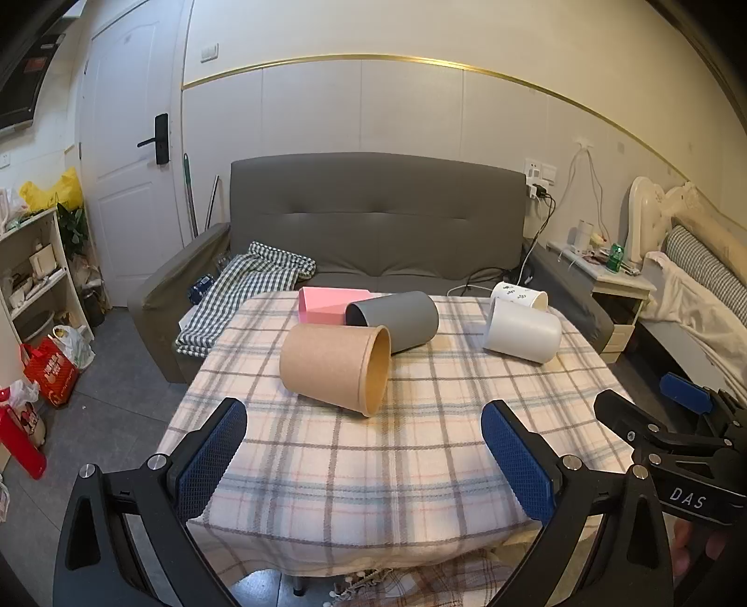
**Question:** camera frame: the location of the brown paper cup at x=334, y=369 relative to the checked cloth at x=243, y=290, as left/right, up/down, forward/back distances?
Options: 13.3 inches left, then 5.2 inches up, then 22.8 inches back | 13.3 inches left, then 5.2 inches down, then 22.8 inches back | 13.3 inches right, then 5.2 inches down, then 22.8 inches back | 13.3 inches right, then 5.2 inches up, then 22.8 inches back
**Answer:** 13.3 inches right, then 5.2 inches down, then 22.8 inches back

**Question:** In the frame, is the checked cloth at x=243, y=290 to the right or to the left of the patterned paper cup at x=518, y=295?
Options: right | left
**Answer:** left

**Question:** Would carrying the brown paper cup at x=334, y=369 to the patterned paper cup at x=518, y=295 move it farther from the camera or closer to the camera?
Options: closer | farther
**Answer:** farther

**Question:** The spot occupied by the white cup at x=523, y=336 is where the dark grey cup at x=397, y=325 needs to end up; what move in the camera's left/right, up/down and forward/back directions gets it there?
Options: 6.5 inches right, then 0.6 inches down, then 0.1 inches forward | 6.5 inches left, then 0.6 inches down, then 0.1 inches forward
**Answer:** 6.5 inches right, then 0.6 inches down, then 0.1 inches forward

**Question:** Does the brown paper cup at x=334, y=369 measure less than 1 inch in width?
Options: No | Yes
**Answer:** No

